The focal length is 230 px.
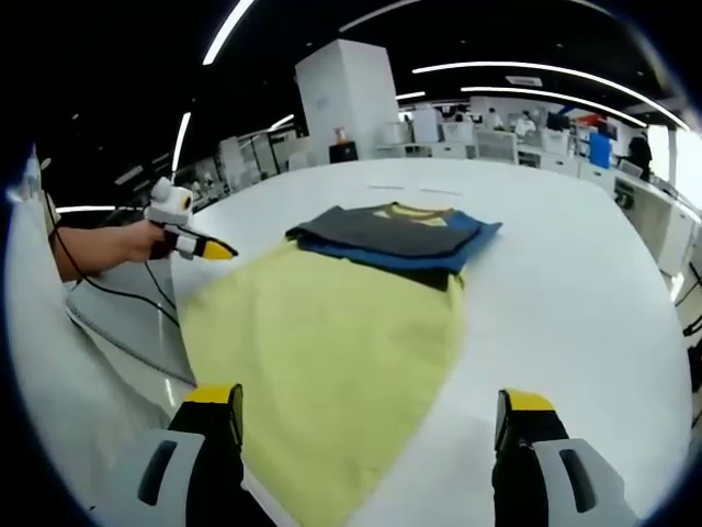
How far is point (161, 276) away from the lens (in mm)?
436

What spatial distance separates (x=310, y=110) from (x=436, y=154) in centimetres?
226.4

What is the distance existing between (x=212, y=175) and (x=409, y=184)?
554.6cm

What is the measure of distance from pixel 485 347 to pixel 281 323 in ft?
0.599

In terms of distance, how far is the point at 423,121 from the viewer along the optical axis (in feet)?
6.831

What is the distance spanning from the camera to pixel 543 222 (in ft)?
0.936

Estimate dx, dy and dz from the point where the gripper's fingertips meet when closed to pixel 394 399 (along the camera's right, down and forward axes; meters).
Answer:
(0.009, 0.021, 0.007)

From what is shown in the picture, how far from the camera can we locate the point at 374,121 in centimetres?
277.2

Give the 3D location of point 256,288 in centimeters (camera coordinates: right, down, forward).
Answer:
(-13.7, 1.0, 27.9)

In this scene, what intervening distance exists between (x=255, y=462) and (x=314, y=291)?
0.591ft

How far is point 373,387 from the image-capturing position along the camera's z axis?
145mm

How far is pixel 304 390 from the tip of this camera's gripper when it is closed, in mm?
63

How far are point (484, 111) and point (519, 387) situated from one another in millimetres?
6366

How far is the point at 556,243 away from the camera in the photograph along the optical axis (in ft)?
0.759

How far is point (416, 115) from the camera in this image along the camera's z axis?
6.872ft

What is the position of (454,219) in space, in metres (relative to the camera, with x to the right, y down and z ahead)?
(0.141, -0.094, 0.330)

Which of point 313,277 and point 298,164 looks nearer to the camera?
point 313,277

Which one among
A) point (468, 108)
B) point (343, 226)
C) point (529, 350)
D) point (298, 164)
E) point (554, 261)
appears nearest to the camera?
point (529, 350)

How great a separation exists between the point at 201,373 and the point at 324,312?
14.5cm

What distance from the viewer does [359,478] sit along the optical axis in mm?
96

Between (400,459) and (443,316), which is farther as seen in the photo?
(443,316)

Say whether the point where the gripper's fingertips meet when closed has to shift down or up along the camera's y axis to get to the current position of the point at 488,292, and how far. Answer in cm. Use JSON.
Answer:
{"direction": "up", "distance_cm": 4.4}

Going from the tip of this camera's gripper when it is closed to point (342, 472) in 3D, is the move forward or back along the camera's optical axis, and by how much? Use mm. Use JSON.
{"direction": "back", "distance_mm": 28}

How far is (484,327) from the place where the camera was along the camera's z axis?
164 mm

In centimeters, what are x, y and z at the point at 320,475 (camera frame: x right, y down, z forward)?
(-2.4, 11.4, 9.9)

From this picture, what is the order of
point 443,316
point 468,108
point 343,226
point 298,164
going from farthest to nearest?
1. point 468,108
2. point 298,164
3. point 343,226
4. point 443,316

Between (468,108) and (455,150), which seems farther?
(468,108)
